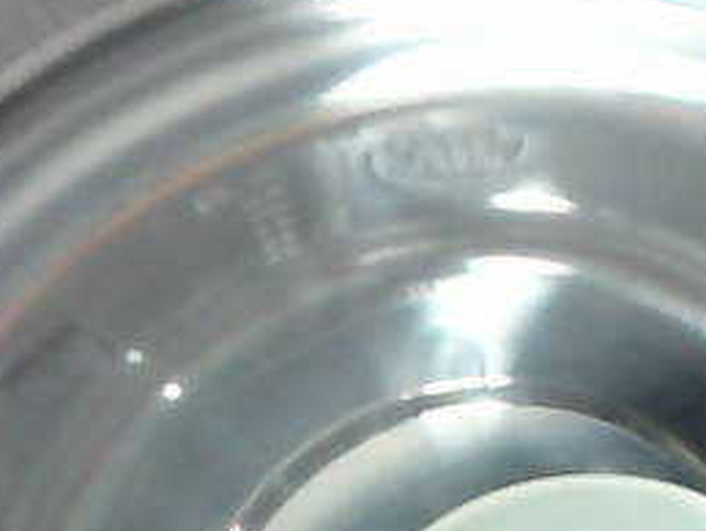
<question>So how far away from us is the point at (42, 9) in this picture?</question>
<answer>Close to 34.9 cm.</answer>
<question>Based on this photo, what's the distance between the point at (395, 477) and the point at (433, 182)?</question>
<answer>8.0 cm</answer>
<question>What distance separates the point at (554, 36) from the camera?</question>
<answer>19.9 cm from the camera.</answer>
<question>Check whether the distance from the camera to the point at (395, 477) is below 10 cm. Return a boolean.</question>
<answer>False</answer>
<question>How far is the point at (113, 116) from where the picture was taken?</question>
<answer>Depth: 19.2 cm.</answer>
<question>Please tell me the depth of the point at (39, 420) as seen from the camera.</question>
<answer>It's roughly 21.1 cm from the lens.</answer>
